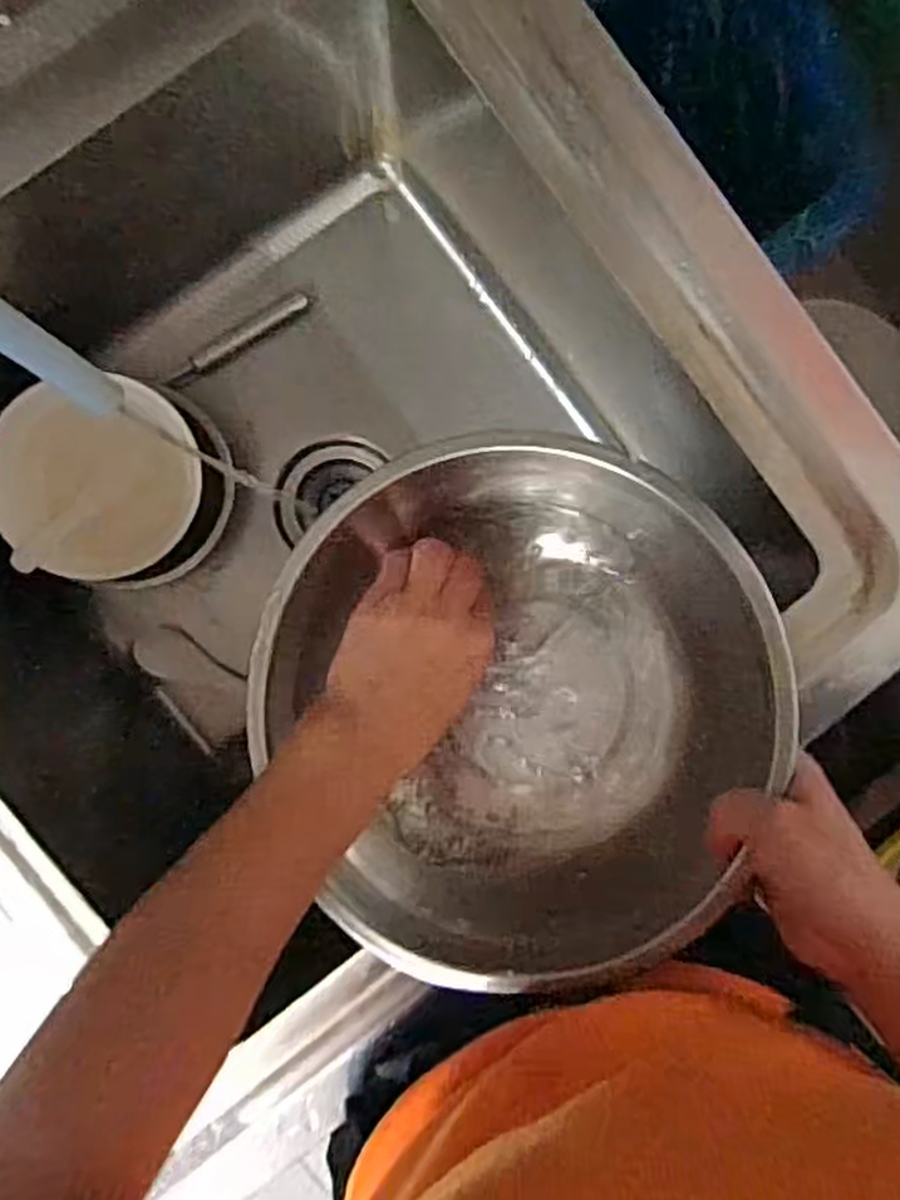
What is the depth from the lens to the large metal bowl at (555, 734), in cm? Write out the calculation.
Edges: (523, 437), (523, 992)
Actual span across the line of sight ≈ 30.3 cm
Span in the image = 992 − 437 = 555 px
Focal length ≈ 860 px
Distance from the camera = focal length × actual span / span in the image = 860 × 30.3 / 555 = 47.0 cm
